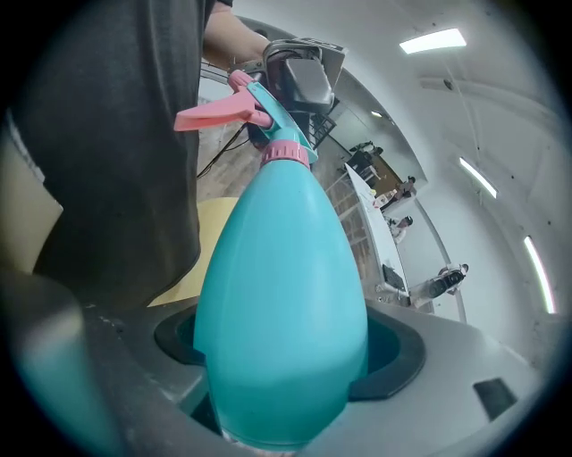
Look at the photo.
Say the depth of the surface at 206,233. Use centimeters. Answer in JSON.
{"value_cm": 40.6}
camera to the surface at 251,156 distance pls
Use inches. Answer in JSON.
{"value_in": 89.4}
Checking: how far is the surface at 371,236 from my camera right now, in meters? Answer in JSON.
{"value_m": 1.061}
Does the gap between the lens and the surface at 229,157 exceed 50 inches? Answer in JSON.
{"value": true}
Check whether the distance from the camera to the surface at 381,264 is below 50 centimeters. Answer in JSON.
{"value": false}
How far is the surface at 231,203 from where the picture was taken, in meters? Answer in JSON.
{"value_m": 0.514}
